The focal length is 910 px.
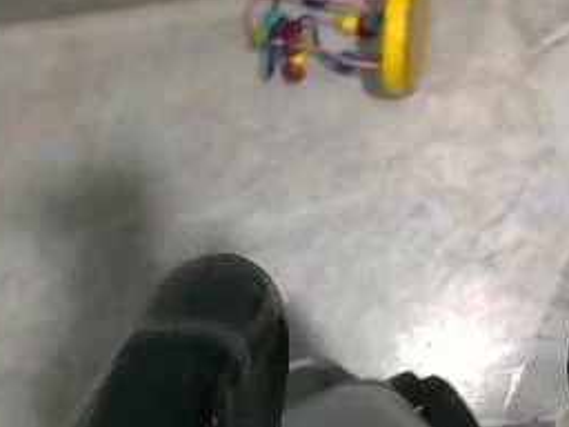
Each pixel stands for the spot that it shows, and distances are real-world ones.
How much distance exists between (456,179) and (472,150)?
0.02 metres

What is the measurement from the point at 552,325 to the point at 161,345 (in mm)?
592

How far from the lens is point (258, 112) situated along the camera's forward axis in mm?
645

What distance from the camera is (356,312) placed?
24.86 inches

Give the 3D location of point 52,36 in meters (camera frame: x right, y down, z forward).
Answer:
(-0.160, -0.123, 0.647)

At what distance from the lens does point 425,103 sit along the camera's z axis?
64.5 cm

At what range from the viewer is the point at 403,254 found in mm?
634

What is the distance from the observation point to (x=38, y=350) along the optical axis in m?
0.64

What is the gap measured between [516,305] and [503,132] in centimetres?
12.5

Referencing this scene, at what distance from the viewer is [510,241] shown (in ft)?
2.08

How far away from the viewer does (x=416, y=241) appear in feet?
2.08

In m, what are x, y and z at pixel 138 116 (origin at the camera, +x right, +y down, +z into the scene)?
(-0.099, -0.066, 0.638)

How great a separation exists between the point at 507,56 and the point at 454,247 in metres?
0.14

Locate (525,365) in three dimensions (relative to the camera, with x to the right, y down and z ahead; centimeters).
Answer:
(17.1, 10.8, 62.5)

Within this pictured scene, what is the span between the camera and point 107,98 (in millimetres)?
641

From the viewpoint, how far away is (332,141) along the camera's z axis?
2.110 feet
